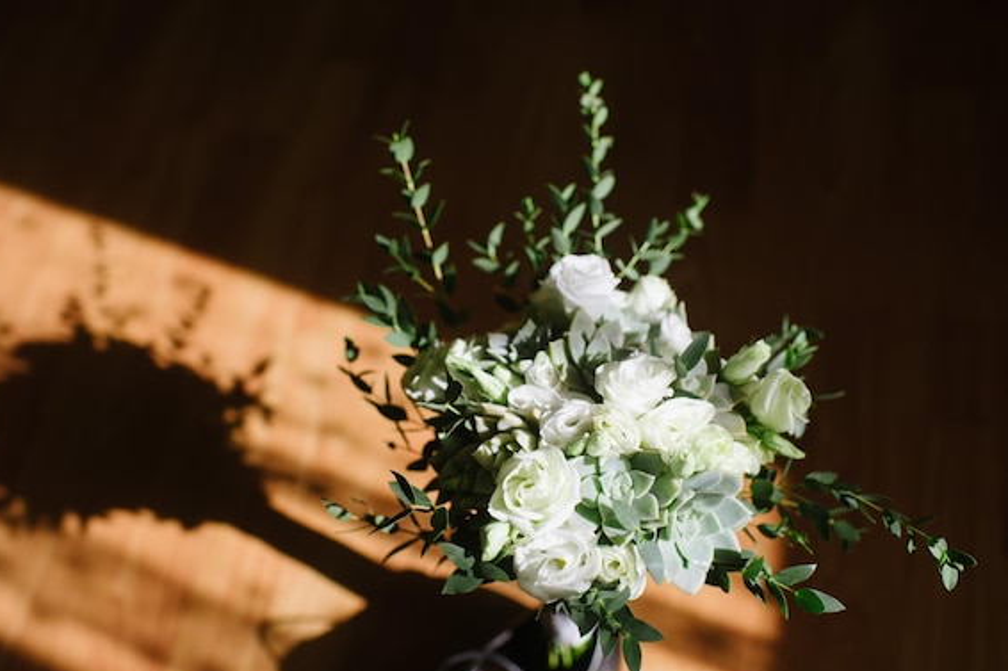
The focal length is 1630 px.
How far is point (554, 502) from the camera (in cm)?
96.8
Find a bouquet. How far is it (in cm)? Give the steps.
Pixel: (595, 420)
Edges: (376, 239), (948, 586)
Size in pixels = √((948 - 376)² + (586 - 239)²) = 669 px
True size ≈ 42.5 cm
Distance from the camera = focal length · true size / size in pixels = 1630 · 42.5 / 669 = 103.6 cm
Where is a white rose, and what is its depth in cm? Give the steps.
Pixel: (535, 490)
Edges: (499, 520), (569, 461)
Size in pixels = √((569 - 499)² + (520 - 461)²) = 92 px
True size ≈ 5.4 cm
Distance from the camera = focal length · true size / size in pixels = 1630 · 5.4 / 92 = 95.7 cm
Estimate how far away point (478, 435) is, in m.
1.052
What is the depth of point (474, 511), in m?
1.061
